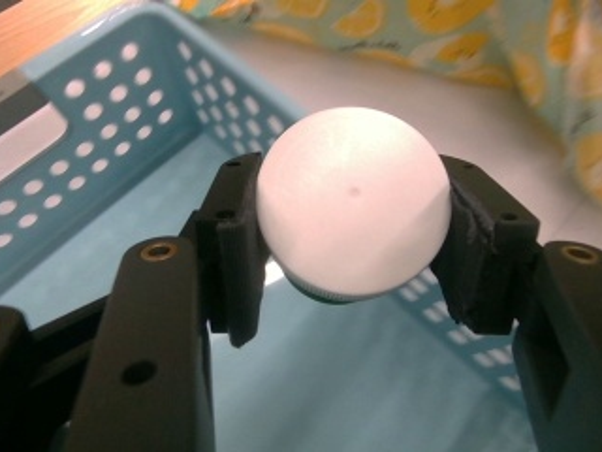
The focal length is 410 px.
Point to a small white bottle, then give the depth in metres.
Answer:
(350, 200), 0.093 metres

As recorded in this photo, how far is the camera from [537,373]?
0.233ft

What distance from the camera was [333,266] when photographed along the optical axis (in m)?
0.09

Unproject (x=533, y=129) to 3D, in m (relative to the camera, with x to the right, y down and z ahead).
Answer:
(0.151, -0.063, 0.257)

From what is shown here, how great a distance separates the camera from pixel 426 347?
0.20 meters

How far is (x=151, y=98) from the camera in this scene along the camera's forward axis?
0.712 ft

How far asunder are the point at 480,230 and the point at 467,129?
0.20 metres

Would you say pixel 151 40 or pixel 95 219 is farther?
pixel 95 219

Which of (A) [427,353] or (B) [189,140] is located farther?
(B) [189,140]

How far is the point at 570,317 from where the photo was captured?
0.201 feet

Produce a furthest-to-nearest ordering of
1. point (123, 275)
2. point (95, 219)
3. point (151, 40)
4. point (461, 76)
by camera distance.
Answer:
point (461, 76) > point (95, 219) > point (151, 40) > point (123, 275)

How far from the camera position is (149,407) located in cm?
4.9

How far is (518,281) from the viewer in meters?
0.08

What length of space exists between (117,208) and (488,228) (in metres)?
0.21

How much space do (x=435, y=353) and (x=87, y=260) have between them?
19.0 cm

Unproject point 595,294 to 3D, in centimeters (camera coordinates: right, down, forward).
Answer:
(4.8, 1.1, 6.4)

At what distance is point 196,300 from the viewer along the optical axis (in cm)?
6.7
